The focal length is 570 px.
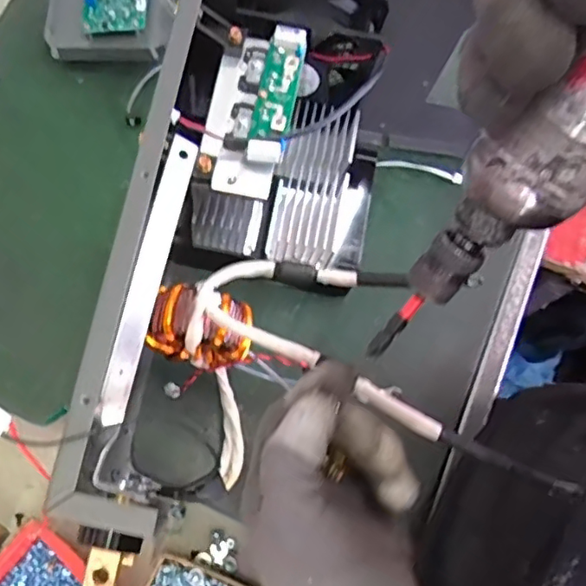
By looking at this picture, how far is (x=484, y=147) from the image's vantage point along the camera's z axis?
0.19m

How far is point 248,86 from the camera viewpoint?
0.44 m

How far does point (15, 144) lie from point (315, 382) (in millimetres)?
466

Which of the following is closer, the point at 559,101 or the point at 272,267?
the point at 559,101

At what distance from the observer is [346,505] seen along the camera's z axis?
0.901 feet

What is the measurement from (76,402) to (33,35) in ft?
1.59

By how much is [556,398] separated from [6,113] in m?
0.57

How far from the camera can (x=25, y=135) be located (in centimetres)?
57.6

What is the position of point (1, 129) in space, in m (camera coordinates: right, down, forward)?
(-0.303, -0.169, 0.577)

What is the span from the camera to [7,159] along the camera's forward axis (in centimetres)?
56.7

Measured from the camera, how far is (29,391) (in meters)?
0.50

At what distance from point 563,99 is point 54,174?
0.51 m

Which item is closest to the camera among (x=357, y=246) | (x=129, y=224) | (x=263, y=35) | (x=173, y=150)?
(x=129, y=224)

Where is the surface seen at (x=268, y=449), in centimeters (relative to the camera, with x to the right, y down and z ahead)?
(-1.1, 6.8, 24.3)

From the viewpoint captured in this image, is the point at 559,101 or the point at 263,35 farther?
the point at 263,35

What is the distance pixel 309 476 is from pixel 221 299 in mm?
206

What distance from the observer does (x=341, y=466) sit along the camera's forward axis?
0.28m

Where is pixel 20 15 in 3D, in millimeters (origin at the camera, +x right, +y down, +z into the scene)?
(-301, -304, 626)

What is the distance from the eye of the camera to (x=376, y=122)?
24.74 inches

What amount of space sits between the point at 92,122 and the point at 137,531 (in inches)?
17.51

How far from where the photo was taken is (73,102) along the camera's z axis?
59.6 centimetres

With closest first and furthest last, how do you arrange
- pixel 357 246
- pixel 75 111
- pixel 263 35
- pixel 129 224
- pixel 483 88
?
1. pixel 483 88
2. pixel 129 224
3. pixel 263 35
4. pixel 357 246
5. pixel 75 111

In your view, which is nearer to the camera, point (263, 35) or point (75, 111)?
point (263, 35)
